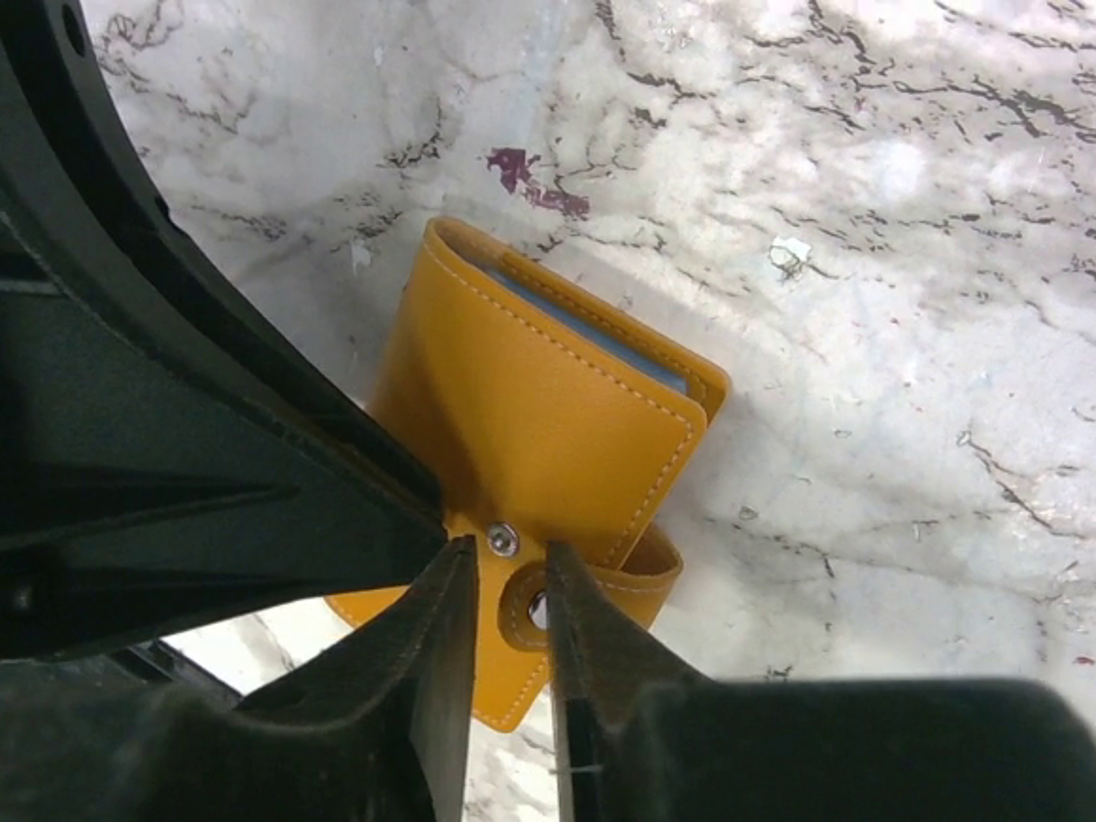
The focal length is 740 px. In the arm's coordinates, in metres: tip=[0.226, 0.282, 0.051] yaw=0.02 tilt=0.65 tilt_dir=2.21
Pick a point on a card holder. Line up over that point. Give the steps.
Card holder: pixel (554, 414)
Going straight down, the gripper lands at: (545, 523)
Gap right in the image: about 0.002 m
Gap up in the image: about 0.025 m
Image right, in the arm's axes = (cos(yaw), sin(yaw)) = (cos(0.02), sin(0.02)) = (1.000, 0.020)
Image up, in the arm's axes = (-sin(yaw), cos(yaw)) = (-0.020, 1.000)
Move = gap right * image right + gap up * image up = 0.002 * (1.000, 0.020) + 0.025 * (-0.020, 1.000) = (0.002, 0.025) m
Goal = tip + move = (0.226, 0.282) + (0.002, 0.025) = (0.228, 0.307) m
Length of the move = sqrt(0.002^2 + 0.025^2) = 0.025 m
Already lined up (within 0.02 m)? 0.025 >= 0.02, so no
